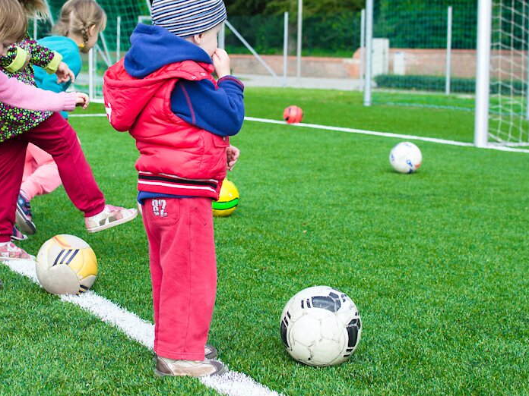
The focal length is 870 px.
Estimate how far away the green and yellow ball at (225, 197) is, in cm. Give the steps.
Opposite edges: (231, 181), (214, 216)
Real size ≈ 28.3 cm
Size in pixels = √((231 - 214)² + (216 - 181)²) = 39 px
Distance = focal length · real size / size in pixels = 870 · 28.3 / 39 = 631.3 cm
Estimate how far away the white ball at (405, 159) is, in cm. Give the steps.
Opposite edges: (388, 157), (422, 157)
Real size ≈ 32.6 cm
Size in pixels = 422 - 388 = 34 px
Distance = focal length · real size / size in pixels = 870 · 32.6 / 34 = 834.2 cm
